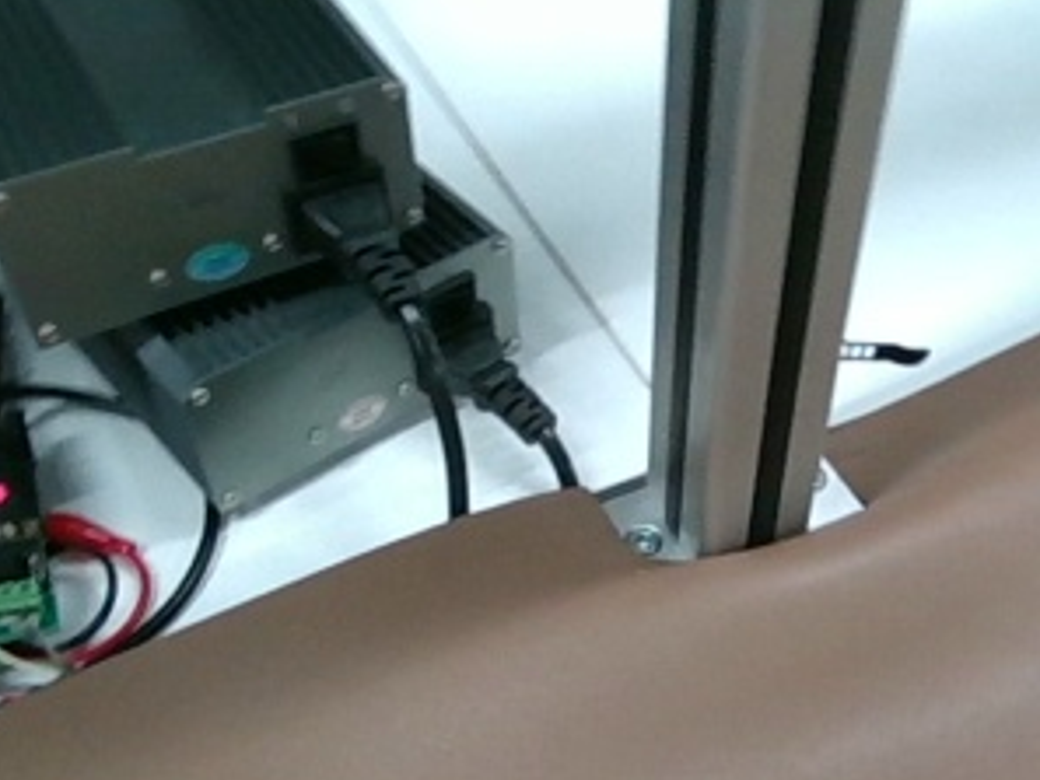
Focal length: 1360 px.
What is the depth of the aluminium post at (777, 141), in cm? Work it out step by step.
True span ≈ 5.0 cm
Endpoints: (664, 136), (881, 147)
Span in the image = sqrt((881 - 664)^2 + (147 - 136)^2) = 217 px
Distance = focal length * true span / span in the image = 1360 * 5.0 / 217 = 31.3 cm
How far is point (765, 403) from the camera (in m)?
0.369
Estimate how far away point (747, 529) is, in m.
0.414
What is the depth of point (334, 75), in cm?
40.0
